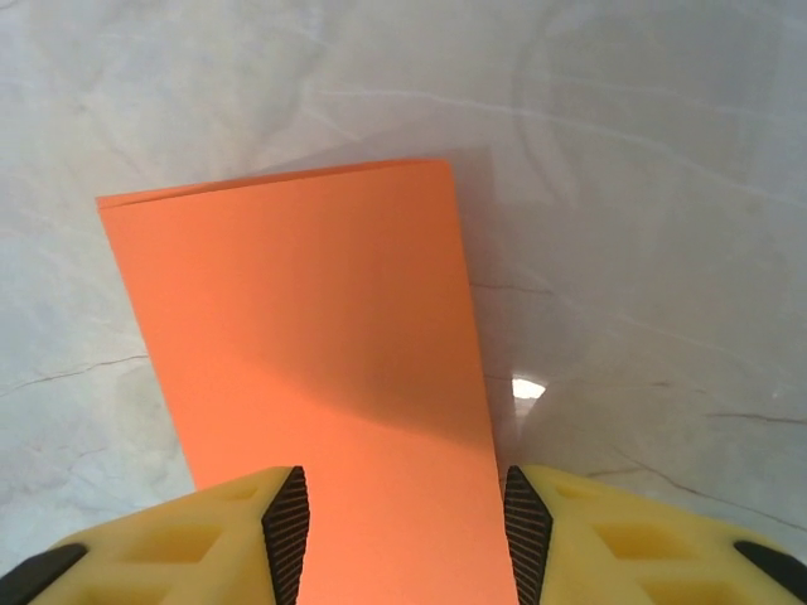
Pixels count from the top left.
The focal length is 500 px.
Question: How far away along the pointing direction is the orange sheet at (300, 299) from the gripper fingertips?
[A] 3.6 cm
[B] 2.1 cm
[C] 6.3 cm
Answer: [B]

Question: Before grasping the orange sheet, what lateral and vertical alignment move is needed?
[A] left: 2.1 cm, then up: 3.0 cm
[B] right: 2.1 cm, then up: 3.0 cm
[C] right: 2.1 cm, then down: 3.0 cm
[D] left: 2.1 cm, then down: 3.0 cm
Answer: [A]

